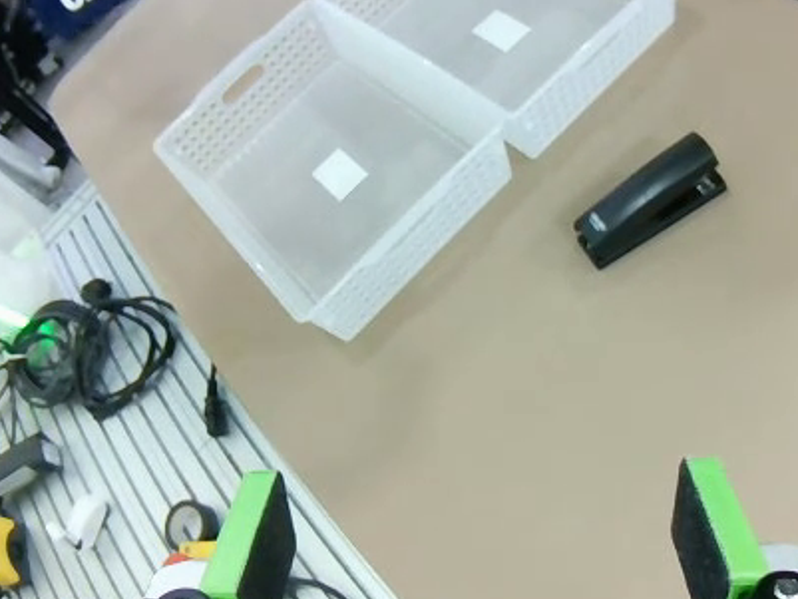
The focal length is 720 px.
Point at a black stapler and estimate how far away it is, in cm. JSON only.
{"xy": [677, 182], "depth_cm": 49.3}
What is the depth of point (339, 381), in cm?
55.7
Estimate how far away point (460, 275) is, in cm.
56.5
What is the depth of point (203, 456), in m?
0.726
